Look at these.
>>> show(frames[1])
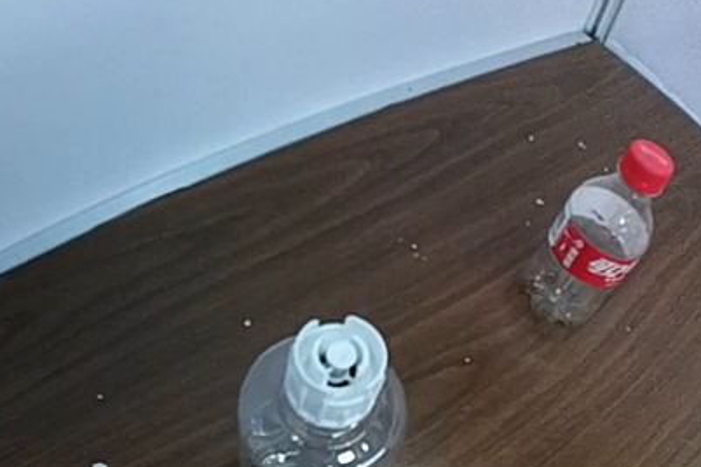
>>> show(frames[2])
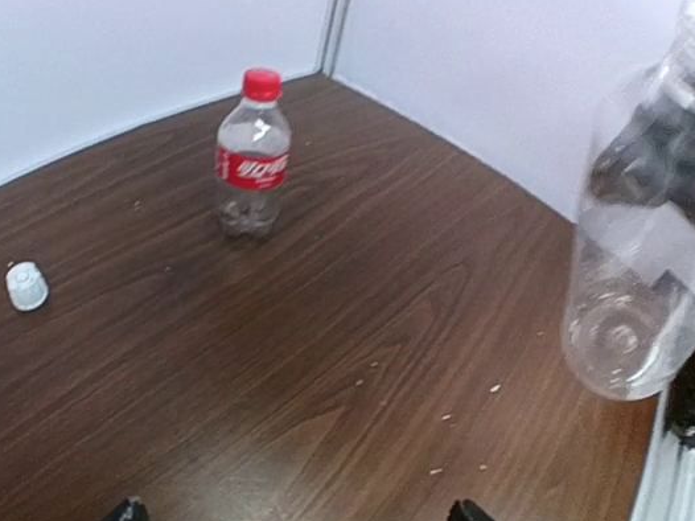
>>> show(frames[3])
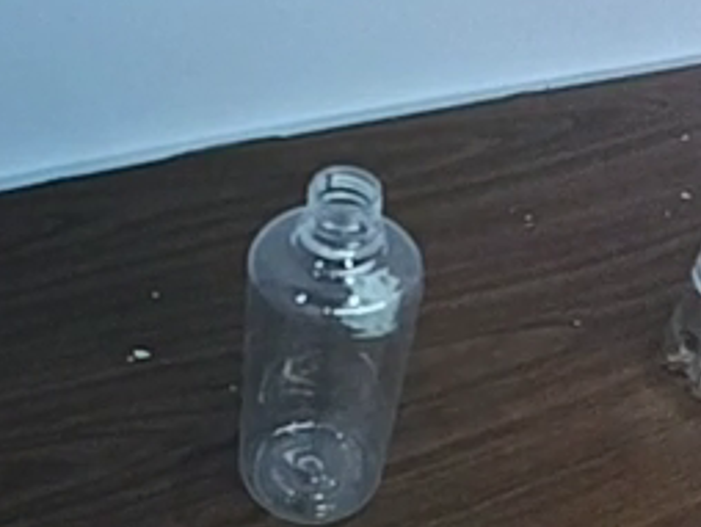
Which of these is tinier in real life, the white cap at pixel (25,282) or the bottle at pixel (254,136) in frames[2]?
the white cap

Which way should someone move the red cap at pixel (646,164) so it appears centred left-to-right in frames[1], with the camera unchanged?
left

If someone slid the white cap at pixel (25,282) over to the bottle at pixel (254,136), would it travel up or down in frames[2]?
up

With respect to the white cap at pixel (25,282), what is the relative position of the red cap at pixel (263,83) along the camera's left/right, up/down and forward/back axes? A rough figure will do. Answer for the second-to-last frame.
right by 20 cm, up by 15 cm, back by 1 cm

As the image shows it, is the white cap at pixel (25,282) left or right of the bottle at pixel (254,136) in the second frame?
left

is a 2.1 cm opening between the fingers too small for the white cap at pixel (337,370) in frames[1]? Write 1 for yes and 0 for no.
1

